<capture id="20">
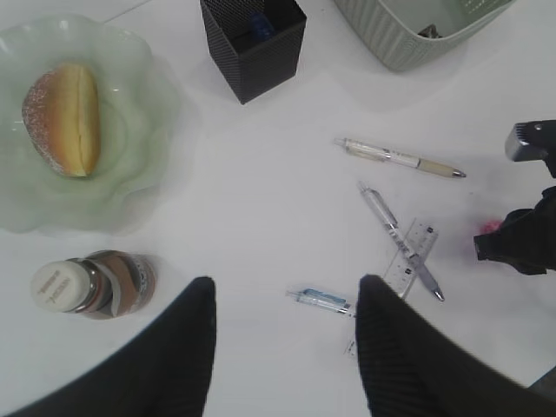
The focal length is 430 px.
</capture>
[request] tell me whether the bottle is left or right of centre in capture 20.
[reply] left
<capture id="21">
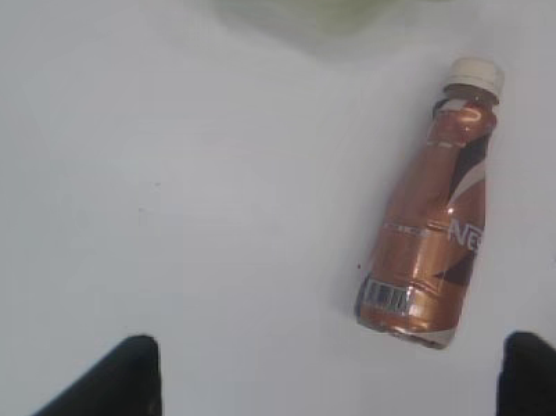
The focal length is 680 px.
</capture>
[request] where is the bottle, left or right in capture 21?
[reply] right
